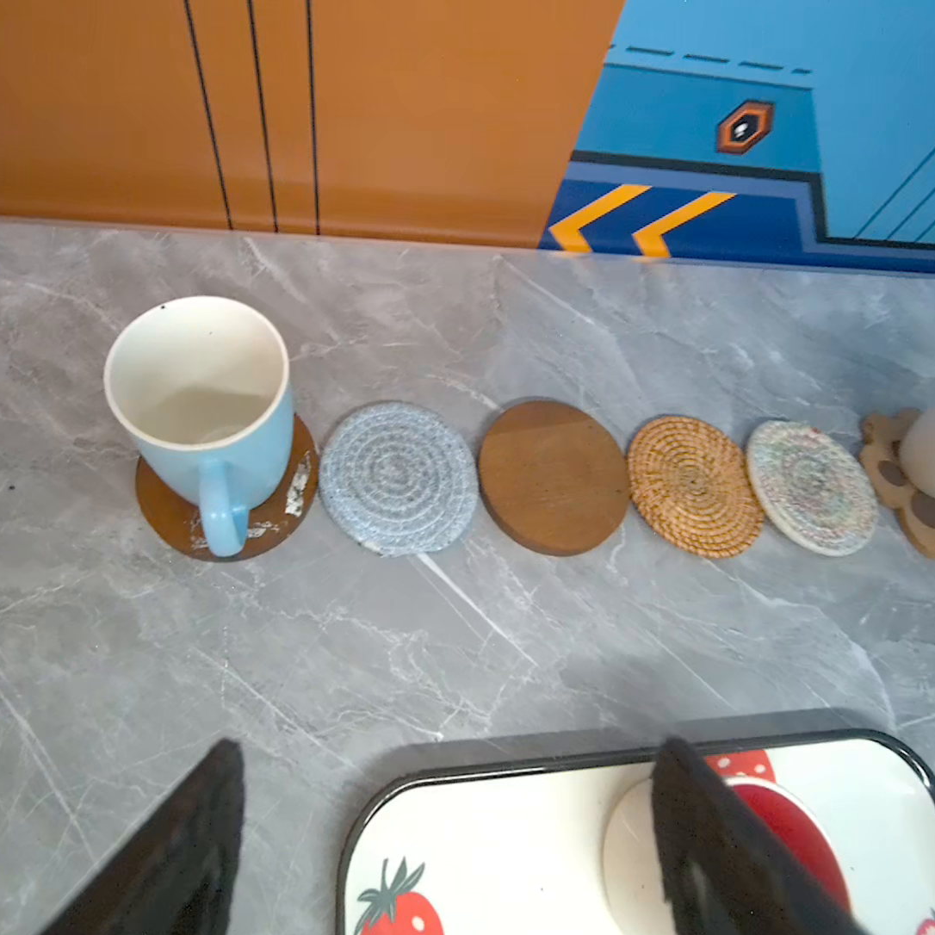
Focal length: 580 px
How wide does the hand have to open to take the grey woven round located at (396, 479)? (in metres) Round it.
0.11 metres.
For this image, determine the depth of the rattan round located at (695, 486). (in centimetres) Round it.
43 centimetres.
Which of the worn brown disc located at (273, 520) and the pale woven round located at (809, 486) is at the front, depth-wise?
The worn brown disc.
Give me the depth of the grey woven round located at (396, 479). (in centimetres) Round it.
39 centimetres.
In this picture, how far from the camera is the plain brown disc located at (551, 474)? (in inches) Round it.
16 inches.
